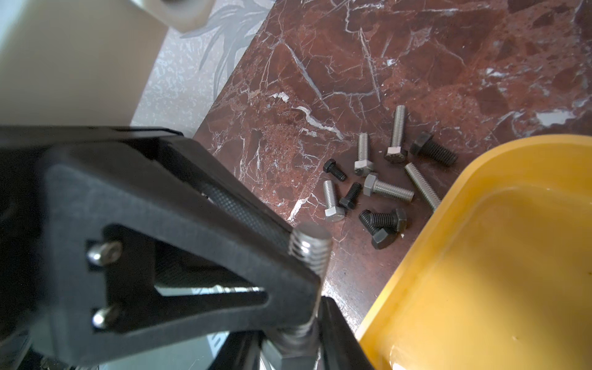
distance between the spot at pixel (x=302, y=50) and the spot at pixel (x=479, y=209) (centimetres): 36.6
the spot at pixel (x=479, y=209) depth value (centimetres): 18.7
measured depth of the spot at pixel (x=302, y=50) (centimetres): 39.8
